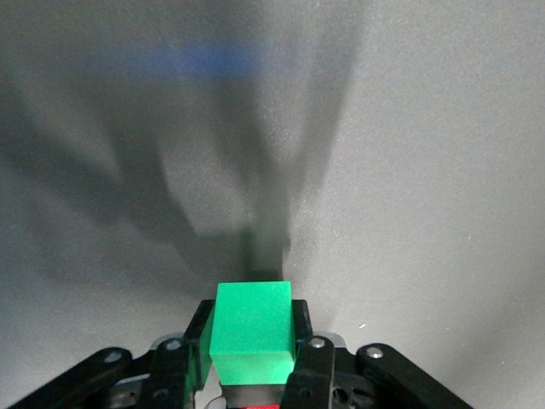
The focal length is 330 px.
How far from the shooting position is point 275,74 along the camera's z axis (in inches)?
4.42

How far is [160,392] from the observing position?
87 millimetres

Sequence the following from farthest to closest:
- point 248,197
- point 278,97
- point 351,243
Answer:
point 351,243
point 248,197
point 278,97

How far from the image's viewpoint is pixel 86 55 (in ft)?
0.338

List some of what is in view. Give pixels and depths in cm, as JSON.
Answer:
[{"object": "black cube", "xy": [256, 394], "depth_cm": 15.1}, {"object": "green cube", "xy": [253, 331], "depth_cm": 13.3}]

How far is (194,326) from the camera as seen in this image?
0.134 m

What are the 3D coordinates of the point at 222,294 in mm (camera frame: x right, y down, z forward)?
(-23, 38, 147)

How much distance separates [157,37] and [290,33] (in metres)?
0.042

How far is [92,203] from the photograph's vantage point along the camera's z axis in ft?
0.449

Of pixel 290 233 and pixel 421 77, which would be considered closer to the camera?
pixel 421 77

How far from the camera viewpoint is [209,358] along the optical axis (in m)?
0.141

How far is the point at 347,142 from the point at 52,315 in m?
0.179

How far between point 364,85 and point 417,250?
3.83 inches

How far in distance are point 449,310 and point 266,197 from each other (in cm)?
15.3

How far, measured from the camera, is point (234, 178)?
136mm

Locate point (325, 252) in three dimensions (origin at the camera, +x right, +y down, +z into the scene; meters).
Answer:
(0.026, 0.023, 0.169)

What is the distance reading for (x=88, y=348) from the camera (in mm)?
200

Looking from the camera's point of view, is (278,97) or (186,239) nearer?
(278,97)
